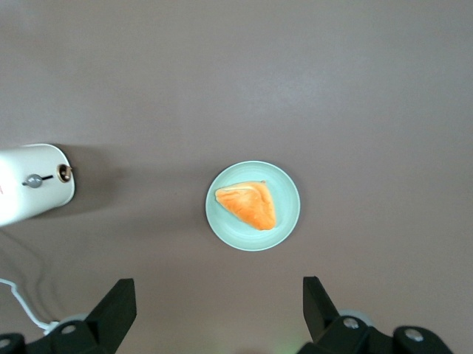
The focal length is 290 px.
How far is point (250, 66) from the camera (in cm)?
57.3
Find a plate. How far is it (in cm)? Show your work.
Pixel: (285, 204)
Edge pixels: (205, 206), (299, 206)
Size in the image = 299 - 205 = 94 px
Real size ≈ 20.2 cm
Distance from the camera = focal length * real size / size in the image = 290 * 20.2 / 94 = 62.3 cm
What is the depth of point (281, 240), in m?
0.625
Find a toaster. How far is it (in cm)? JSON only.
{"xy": [33, 183], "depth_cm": 47.2}
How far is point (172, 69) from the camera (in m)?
0.575
